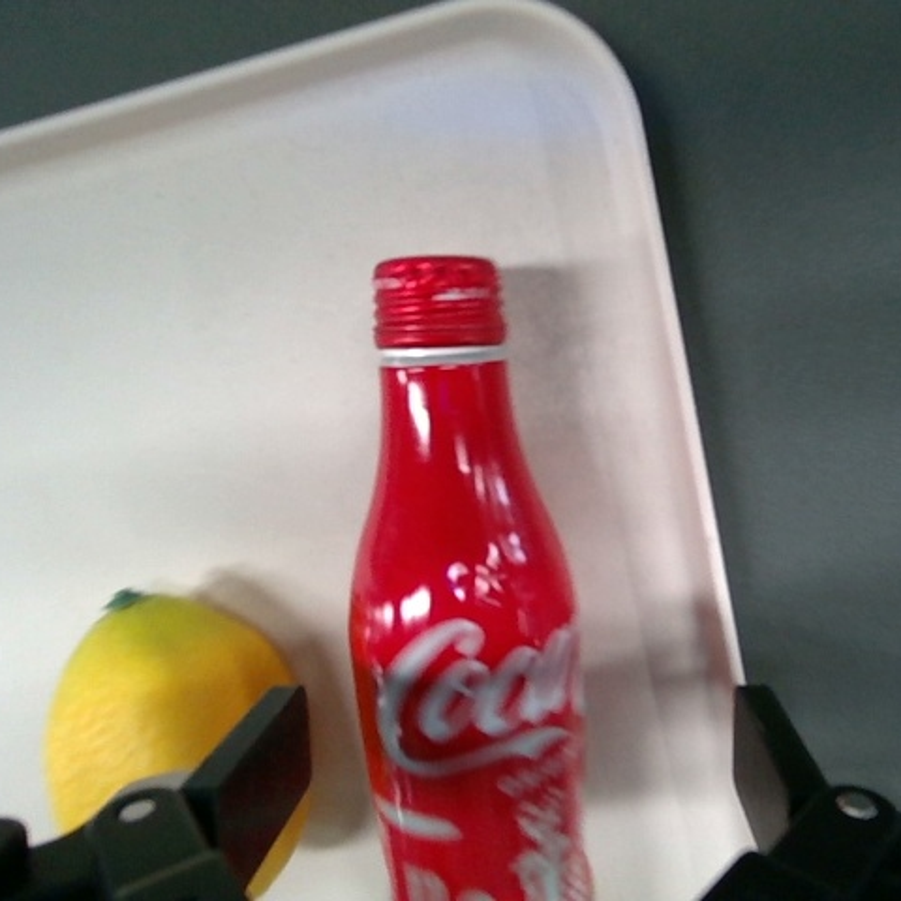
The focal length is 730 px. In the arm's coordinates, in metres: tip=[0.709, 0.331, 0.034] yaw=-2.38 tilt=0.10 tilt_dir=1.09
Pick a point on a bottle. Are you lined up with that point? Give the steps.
Bottle: pixel (466, 622)
Spot straight below the gripper: (513, 700)
Offset right in the image ≈ -0.006 m
Offset up in the image ≈ 0.022 m
Image right, in the arm's axes = (cos(yaw), sin(yaw)) = (cos(-2.38), sin(-2.38)) = (-0.724, -0.690)
Image up, in the arm's axes = (-sin(yaw), cos(yaw)) = (0.690, -0.724)
Move = offset right × image right + offset up × image up = -0.006 × (-0.724, -0.690) + 0.022 × (0.690, -0.724) = (0.020, -0.012) m
Goal = tip + move = (0.709, 0.331) + (0.020, -0.012) = (0.729, 0.319) m
Distance to move = √(0.020² + (-0.012)²) = 0.023 m
Lined up (within 0.02 m)? 0.023 ≥ 0.02, so no
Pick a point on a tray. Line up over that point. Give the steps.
Tray: pixel (233, 282)
Spot straight below the gripper: (513, 700)
Offset right in the image ≈ -0.078 m
Offset up in the image ≈ 0.092 m
Image right, in the arm's axes = (cos(yaw), sin(yaw)) = (cos(-2.38), sin(-2.38)) = (-0.724, -0.690)
Image up, in the arm's axes = (-sin(yaw), cos(yaw)) = (0.690, -0.724)
Move = offset right × image right + offset up × image up = -0.078 × (-0.724, -0.690) + 0.092 × (0.690, -0.724) = (0.120, -0.013) m
Goal = tip + move = (0.709, 0.331) + (0.120, -0.013) = (0.829, 0.318) m
Distance to move = √(0.120² + (-0.013)²) = 0.121 m
Lined up before moving (within 0.02 m)? 0.121 ≥ 0.02, so no
